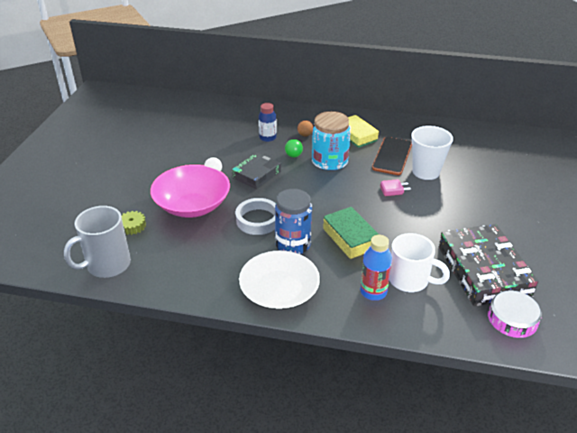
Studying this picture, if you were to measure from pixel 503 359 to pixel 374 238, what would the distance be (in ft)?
0.962

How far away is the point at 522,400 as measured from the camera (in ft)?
5.818

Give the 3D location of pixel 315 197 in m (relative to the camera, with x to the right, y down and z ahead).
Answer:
(0.060, -0.043, 1.359)

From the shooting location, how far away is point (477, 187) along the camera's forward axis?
139.0 cm

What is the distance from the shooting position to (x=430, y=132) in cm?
141.4

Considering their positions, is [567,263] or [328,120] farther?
[328,120]

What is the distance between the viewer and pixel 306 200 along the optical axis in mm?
1154

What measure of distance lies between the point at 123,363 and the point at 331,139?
1.004 meters

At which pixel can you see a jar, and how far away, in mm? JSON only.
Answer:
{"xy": [293, 221], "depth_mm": 1149}

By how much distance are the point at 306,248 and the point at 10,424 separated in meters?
1.093

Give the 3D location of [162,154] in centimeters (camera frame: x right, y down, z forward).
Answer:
(-30.8, -15.1, 149.0)

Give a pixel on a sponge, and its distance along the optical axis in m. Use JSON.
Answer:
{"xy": [349, 231], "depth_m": 1.216}

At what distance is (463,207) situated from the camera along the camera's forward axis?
133.3 cm

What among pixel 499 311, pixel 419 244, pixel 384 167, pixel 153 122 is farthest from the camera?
pixel 153 122

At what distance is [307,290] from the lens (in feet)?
3.668

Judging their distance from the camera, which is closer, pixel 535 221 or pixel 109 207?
pixel 109 207

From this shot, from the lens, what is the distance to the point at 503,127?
1.593 metres

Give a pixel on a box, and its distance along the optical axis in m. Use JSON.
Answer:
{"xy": [256, 170], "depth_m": 1.393}

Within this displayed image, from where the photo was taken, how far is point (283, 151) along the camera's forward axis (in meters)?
1.504

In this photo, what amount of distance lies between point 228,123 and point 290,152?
0.791 feet
